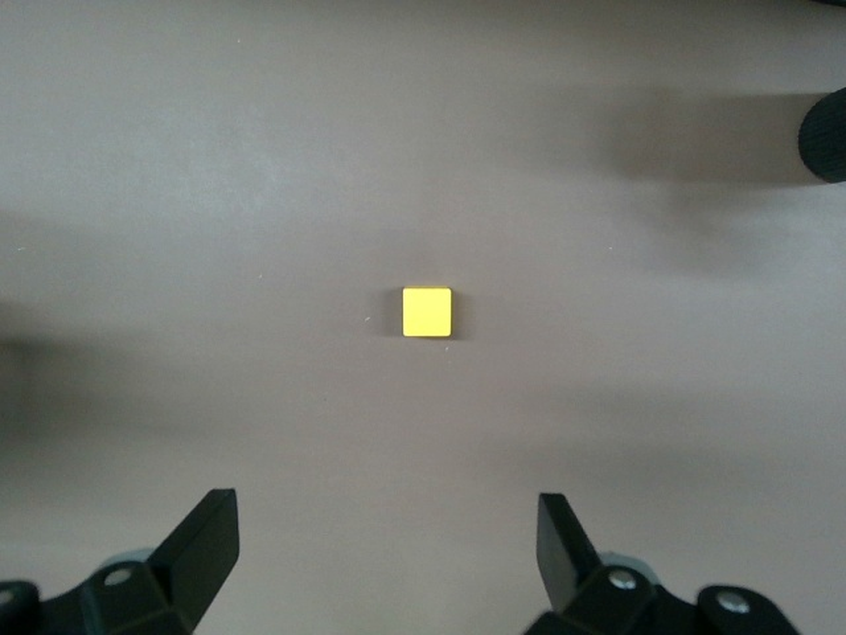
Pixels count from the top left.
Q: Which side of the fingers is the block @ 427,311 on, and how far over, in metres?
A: Right: 0.016 metres
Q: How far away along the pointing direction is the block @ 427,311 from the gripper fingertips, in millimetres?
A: 380 millimetres
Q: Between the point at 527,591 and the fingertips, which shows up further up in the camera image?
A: The fingertips
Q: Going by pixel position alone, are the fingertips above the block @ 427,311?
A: No
